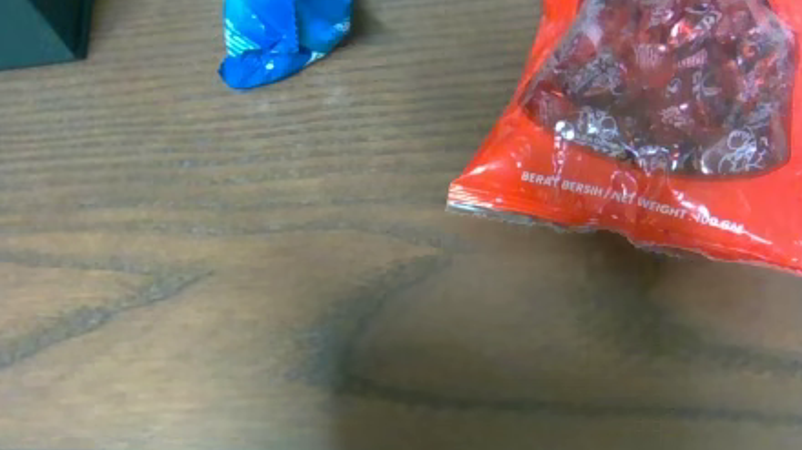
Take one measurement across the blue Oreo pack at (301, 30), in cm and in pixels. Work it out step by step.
Actual span ≈ 4.4 cm
Edges: (225, 30), (350, 30)
Span in the image = 350 − 225 = 125 px
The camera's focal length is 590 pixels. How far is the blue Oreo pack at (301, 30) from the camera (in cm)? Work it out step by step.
Depth = focal length × actual span ÷ span in the image = 590 × 4.4 ÷ 125 = 20.8 cm
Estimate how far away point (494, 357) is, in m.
0.181
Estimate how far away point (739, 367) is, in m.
0.175
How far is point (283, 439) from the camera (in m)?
0.179
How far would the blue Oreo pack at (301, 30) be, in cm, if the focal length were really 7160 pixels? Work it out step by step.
Depth = focal length × actual span ÷ span in the image = 7160 × 4.4 ÷ 125 = 252.0 cm
